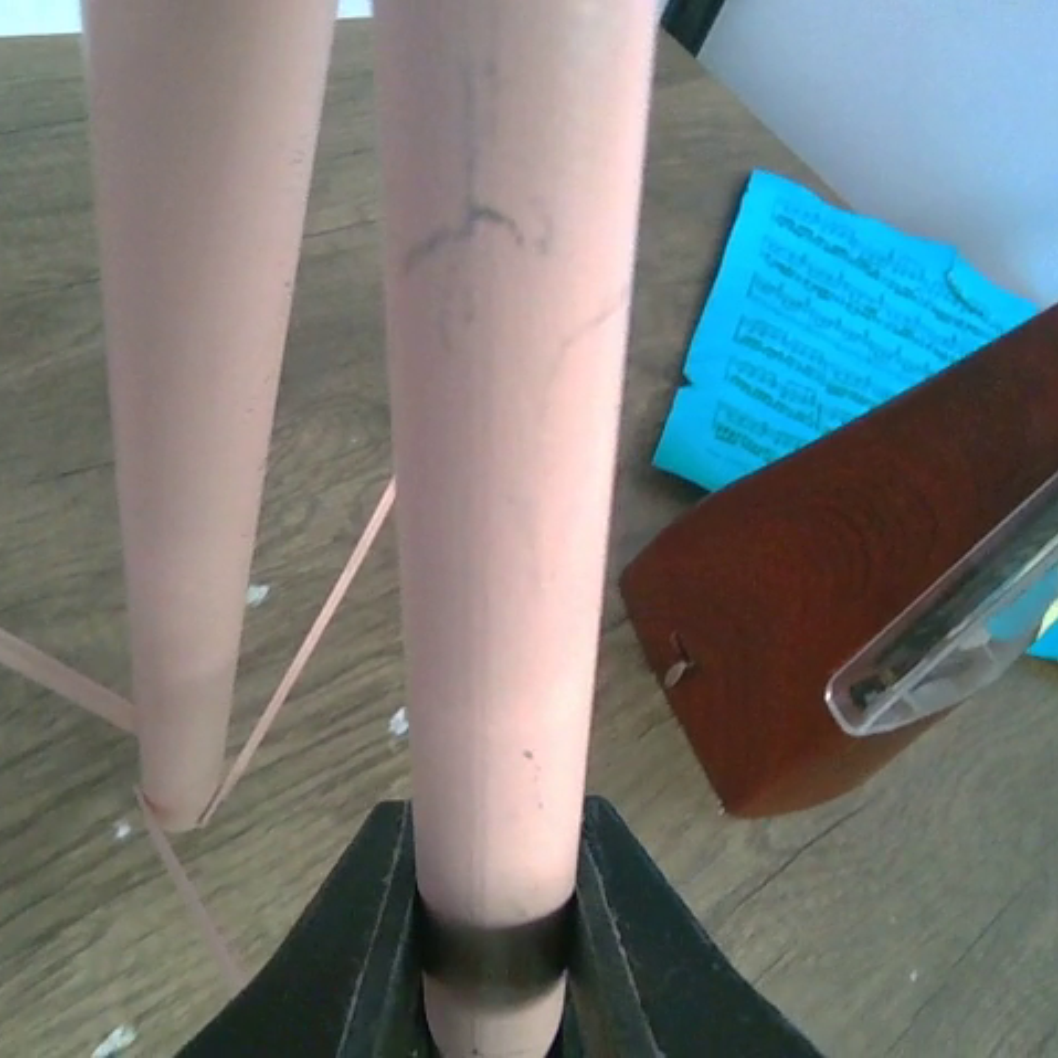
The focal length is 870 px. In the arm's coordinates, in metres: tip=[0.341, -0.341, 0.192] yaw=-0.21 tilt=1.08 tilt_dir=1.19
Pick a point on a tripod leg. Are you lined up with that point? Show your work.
Tripod leg: at (511, 98)
Spot straight below the gripper: (493, 850)
Offset right in the image ≈ -0.022 m, after correcting for the viewing angle (in raw pixels, the point is right of the landing spot)
Offset up in the image ≈ 0.016 m
Image right, in the arm's axes = (cos(yaw), sin(yaw)) = (cos(-0.21), sin(-0.21)) = (0.978, -0.208)
Image up, in the arm's axes = (-sin(yaw), cos(yaw)) = (0.208, 0.978)
Move = offset right · image right + offset up · image up = -0.022 · (0.978, -0.208) + 0.016 · (0.208, 0.978) = (-0.018, 0.020) m
New position = tip + move = (0.341, -0.341) + (-0.018, 0.020) = (0.323, -0.321) m
Length of the move = √((-0.018)² + 0.020²) = 0.027 m
Lined up (within 0.02 m)? 0.027 ≥ 0.02, so no
